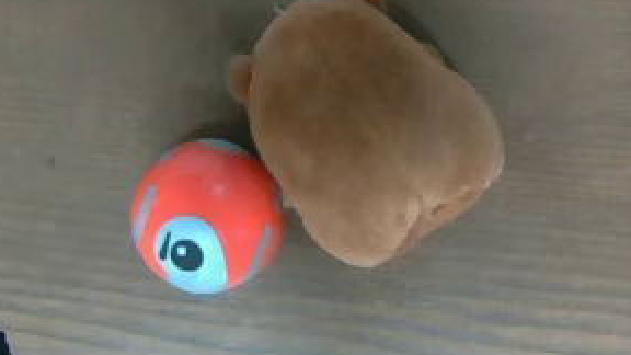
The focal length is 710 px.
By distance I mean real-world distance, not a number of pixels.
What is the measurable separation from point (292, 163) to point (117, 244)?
10.5 centimetres

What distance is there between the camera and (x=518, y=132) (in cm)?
32.3

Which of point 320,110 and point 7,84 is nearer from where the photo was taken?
point 320,110

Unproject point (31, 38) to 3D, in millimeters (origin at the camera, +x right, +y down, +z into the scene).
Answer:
(-130, -64, 326)

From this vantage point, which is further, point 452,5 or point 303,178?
point 452,5

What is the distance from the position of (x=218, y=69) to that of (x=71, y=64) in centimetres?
6.7

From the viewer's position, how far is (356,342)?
0.31m

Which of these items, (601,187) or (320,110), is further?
(601,187)

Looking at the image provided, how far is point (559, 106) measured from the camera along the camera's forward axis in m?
0.33

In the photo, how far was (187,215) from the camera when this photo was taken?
0.26 m

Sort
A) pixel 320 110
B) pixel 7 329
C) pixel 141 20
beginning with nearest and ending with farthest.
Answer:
pixel 320 110, pixel 7 329, pixel 141 20

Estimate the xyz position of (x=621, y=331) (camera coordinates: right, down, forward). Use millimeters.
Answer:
(133, 67, 311)

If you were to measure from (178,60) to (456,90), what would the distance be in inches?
5.39

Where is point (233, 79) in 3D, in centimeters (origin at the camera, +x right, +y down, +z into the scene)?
(-3.2, -3.9, 27.9)

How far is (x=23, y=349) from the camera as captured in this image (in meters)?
0.31

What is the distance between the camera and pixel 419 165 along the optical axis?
23.9cm

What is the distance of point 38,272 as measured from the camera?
1.019ft

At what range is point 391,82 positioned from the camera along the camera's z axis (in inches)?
9.40

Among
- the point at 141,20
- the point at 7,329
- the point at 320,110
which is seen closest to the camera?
the point at 320,110

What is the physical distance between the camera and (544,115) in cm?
32.5

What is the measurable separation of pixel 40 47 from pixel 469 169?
0.20 meters

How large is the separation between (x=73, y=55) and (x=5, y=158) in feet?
0.18

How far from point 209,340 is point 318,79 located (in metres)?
0.13
